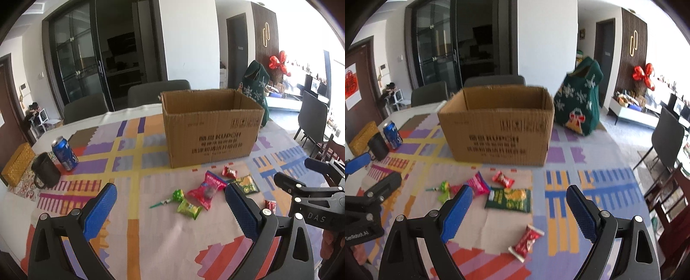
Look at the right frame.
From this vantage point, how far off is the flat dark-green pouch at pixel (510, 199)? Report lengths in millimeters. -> approximately 243 mm
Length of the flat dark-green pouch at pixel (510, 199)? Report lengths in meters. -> approximately 0.085 m
